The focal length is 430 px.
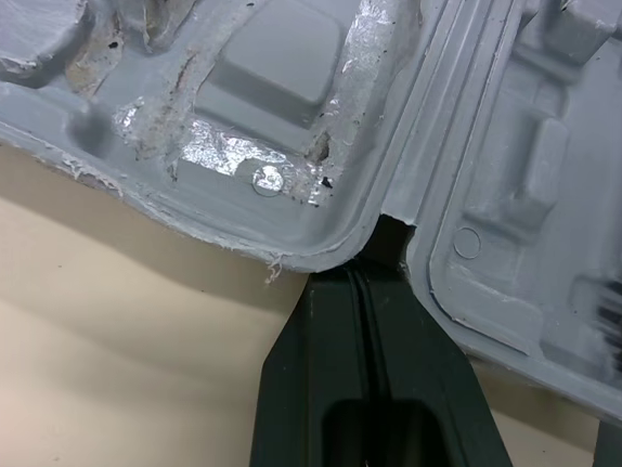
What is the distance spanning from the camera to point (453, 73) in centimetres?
10.7

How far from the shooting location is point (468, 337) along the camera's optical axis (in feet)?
0.284

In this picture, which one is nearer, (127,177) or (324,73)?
(127,177)

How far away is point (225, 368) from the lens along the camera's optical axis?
9.7 cm

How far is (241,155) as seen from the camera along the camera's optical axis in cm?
9.7

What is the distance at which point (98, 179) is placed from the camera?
78 mm

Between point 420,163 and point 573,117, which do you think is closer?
point 420,163

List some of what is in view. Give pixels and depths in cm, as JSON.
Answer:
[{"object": "open tool case", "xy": [297, 104], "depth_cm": 10.0}]

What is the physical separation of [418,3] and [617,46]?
69 millimetres

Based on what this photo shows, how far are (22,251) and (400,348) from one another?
0.086m

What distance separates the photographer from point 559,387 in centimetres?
8.9

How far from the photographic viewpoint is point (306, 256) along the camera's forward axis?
8.0 cm

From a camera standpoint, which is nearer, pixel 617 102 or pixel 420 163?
pixel 420 163

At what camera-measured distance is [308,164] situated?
3.85 inches

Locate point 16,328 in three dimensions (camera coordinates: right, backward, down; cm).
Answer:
(-6.5, -9.3, 2.1)

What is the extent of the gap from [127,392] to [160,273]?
0.088ft

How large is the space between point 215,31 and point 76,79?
0.033 meters

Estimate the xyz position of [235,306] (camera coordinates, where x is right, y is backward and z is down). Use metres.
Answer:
(-0.018, -0.099, 0.017)
